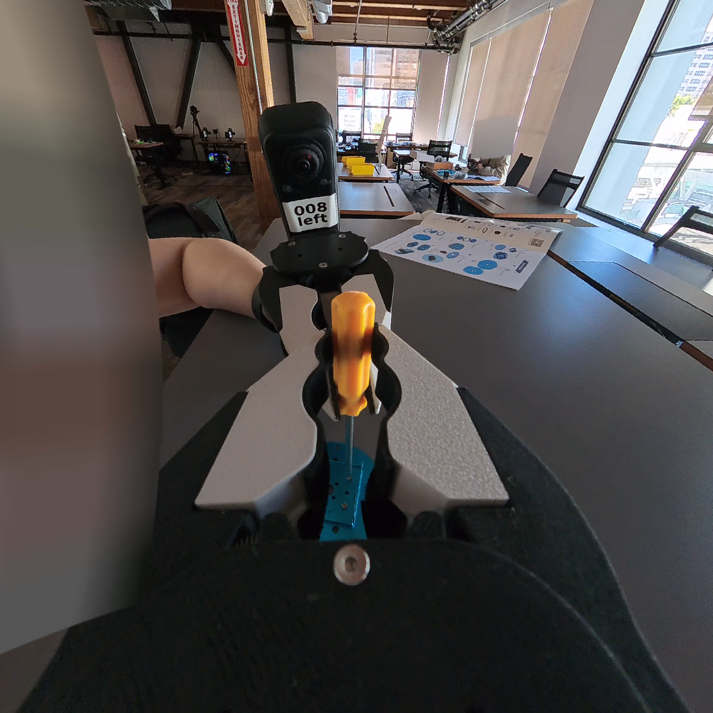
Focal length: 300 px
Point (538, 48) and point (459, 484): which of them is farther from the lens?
Point (538, 48), it's more distant.
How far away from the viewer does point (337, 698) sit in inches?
Somewhere near 1.5 inches.
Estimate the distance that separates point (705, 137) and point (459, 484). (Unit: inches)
196.0 inches
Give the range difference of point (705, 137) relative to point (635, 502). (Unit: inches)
by 107.7 inches
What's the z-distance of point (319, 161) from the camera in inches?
7.3 inches, roughly.
